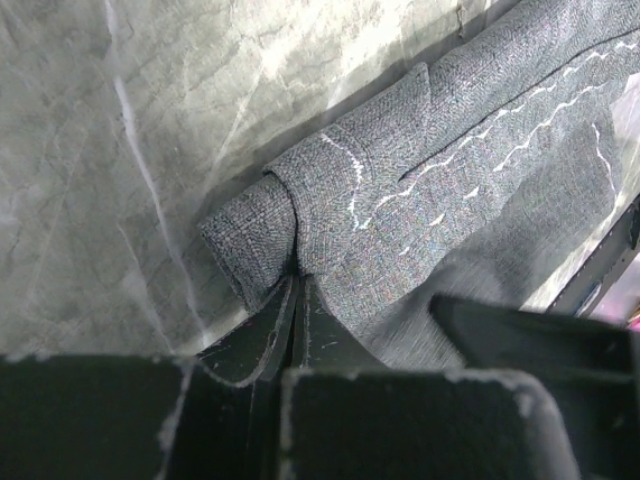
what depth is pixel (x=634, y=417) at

162 millimetres or so.

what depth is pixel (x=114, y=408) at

32 millimetres or so.

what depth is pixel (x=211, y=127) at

116 millimetres or so.

